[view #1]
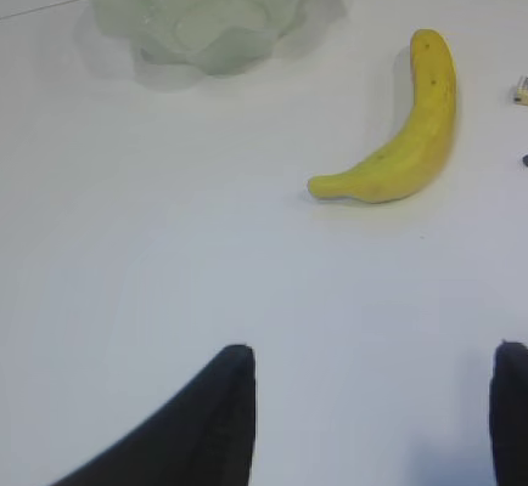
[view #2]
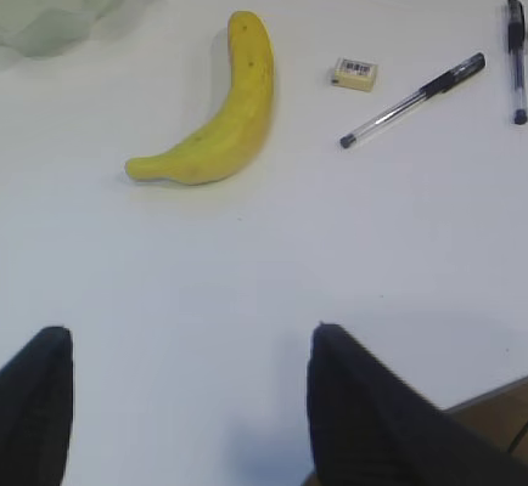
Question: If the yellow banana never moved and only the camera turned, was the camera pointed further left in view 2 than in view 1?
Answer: No.

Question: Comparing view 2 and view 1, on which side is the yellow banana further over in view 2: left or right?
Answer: Left.

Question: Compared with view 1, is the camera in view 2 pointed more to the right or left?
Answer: Right.

